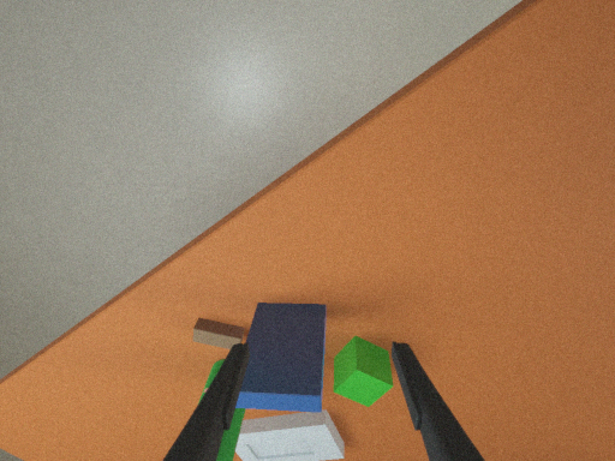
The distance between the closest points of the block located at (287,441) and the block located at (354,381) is 94 millimetres.
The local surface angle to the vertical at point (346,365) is 0°.
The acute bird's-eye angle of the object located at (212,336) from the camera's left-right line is 12°.
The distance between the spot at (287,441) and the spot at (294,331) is 242 millimetres.
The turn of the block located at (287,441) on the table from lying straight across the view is 20°.
